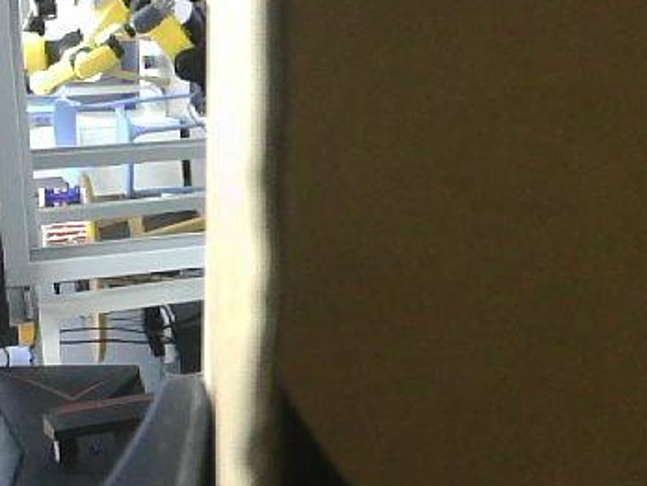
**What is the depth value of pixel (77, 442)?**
Around 66.6 in.

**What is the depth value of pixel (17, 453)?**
Around 69.2 in.

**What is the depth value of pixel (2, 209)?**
Around 72.3 in.

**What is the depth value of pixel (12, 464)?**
Around 68.0 in.

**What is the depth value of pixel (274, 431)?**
Around 3.9 in.

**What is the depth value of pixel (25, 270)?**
Around 75.8 in.

